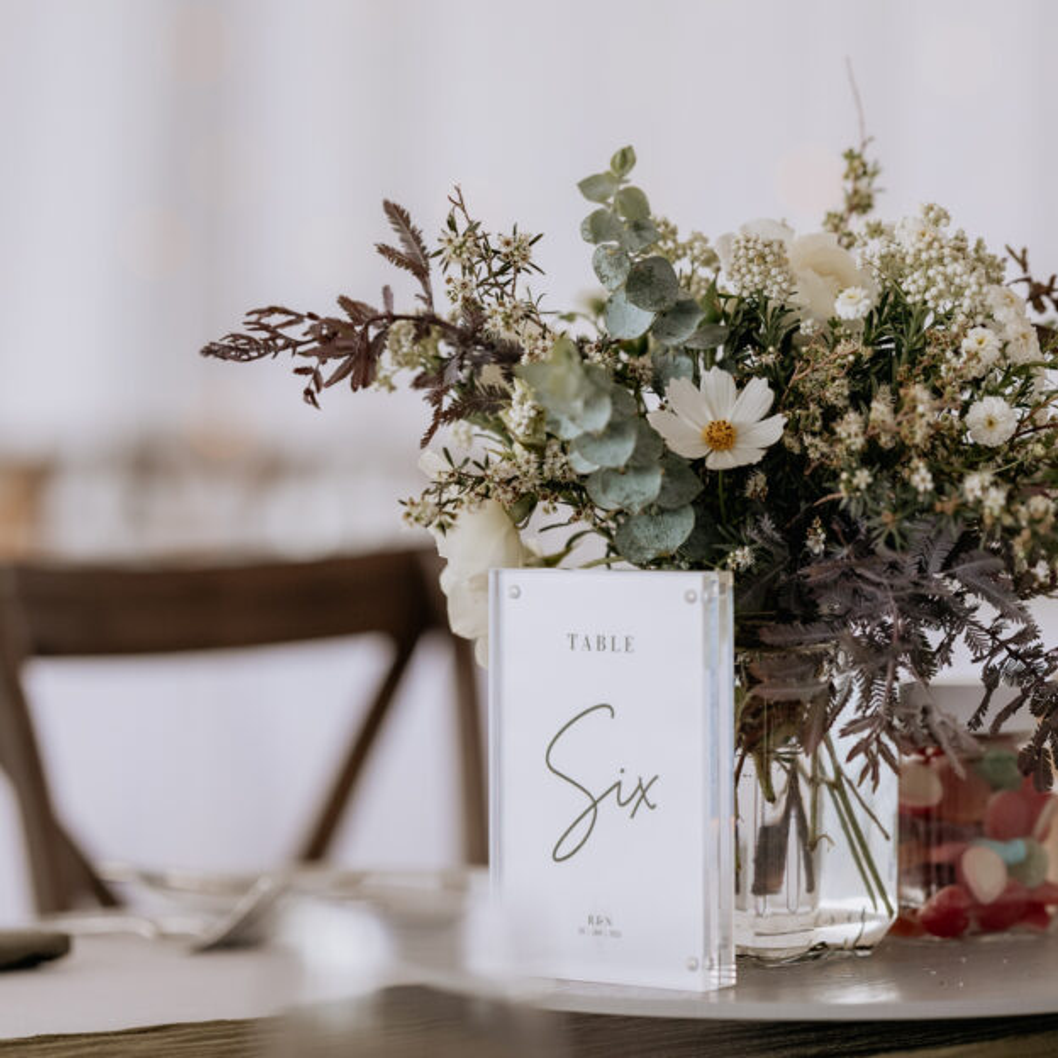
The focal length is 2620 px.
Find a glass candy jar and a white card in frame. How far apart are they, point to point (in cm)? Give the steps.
Glass candy jar: at (980, 836), depth ≈ 104.5 cm
White card in frame: at (612, 774), depth ≈ 97.6 cm
Gap in the image plane ≈ 14.5 cm
Depth gap = 104.5 − 97.6 = 6.9 cm
Total distance = √(gap in the image plane² + depth gap²) = √(14.5² + 6.9²) = 16.1 cm
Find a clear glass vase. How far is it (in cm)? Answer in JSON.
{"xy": [807, 821], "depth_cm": 99.5}
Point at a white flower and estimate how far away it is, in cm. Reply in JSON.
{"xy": [475, 565], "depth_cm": 101.0}
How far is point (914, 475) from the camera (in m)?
0.946
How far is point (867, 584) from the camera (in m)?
0.957
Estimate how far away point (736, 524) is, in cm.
99.7
